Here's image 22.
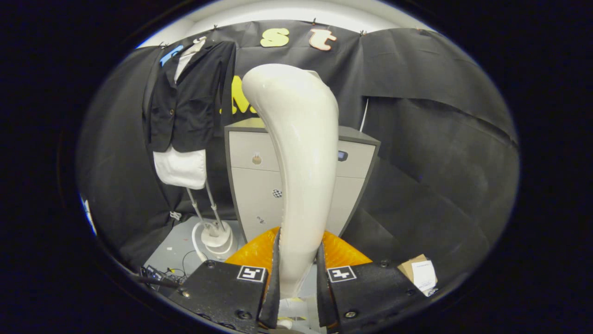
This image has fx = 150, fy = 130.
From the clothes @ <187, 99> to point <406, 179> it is 111.5 centimeters.
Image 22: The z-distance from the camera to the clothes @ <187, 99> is 40.5 centimeters.
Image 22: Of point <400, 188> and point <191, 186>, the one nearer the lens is point <191, 186>.
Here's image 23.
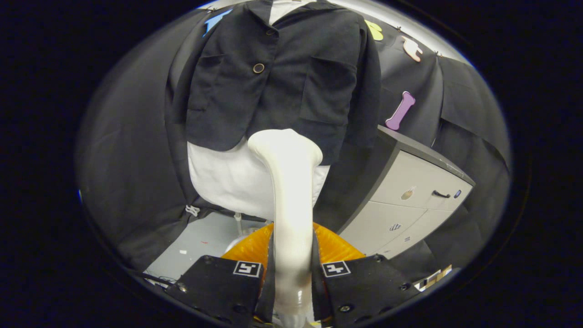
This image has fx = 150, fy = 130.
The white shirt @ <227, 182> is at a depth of 30.4 centimeters.
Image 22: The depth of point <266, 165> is 51.8 centimeters.
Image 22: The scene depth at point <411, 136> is 57.9 centimeters.
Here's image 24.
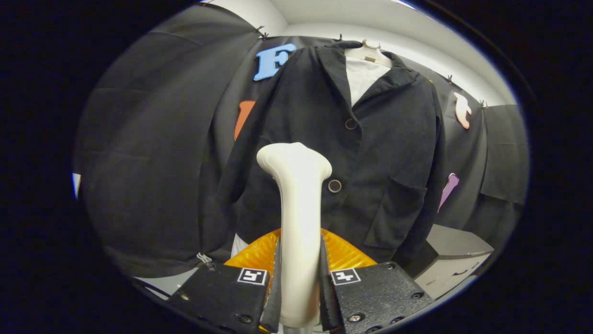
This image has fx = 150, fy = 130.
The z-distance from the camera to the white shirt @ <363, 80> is 26.2 centimeters.
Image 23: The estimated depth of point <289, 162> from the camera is 13.6 centimeters.
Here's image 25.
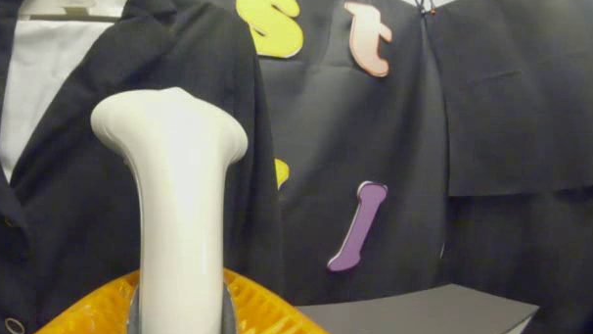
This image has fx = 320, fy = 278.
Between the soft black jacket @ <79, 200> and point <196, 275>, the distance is 16.7 centimeters.
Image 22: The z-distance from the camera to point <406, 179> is 63.6 centimeters.
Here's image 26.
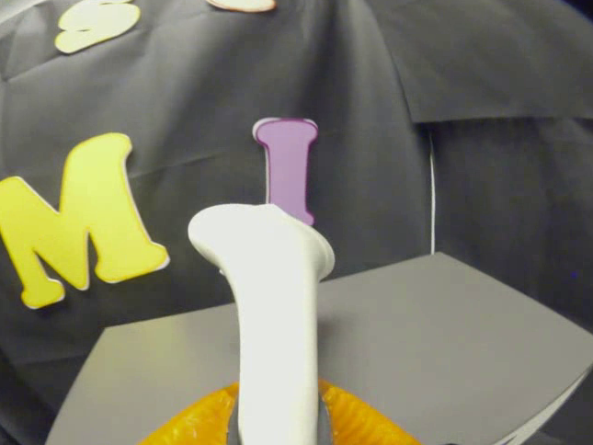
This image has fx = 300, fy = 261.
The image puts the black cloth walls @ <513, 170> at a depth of 46.0 centimeters.
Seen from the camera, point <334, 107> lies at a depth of 63.0 centimeters.
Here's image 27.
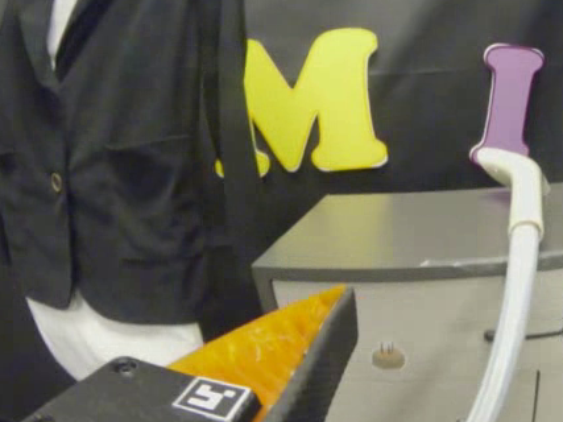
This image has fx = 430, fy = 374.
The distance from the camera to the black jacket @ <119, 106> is 47.1 centimeters.
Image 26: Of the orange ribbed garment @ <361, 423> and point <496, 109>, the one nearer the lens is the orange ribbed garment @ <361, 423>.
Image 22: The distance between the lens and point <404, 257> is 55.2 centimeters.
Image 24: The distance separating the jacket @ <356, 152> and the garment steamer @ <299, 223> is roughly 19.5 centimeters.
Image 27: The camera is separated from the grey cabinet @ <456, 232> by 43.0 centimeters.
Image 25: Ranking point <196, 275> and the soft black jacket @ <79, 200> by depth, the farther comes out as the soft black jacket @ <79, 200>.
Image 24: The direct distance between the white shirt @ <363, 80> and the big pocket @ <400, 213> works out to 32.3 centimeters.
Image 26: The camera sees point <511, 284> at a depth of 51.2 centimeters.
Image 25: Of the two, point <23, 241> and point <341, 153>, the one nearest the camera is point <23, 241>.
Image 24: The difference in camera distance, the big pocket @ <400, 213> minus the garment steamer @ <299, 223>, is 11.7 centimeters.
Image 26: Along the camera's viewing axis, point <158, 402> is 19.1 centimeters out.
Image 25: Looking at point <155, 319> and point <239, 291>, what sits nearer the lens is point <155, 319>.
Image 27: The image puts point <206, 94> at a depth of 49.0 centimeters.
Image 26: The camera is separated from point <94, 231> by 47.2 centimeters.
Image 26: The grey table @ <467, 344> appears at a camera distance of 22.2 centimeters.
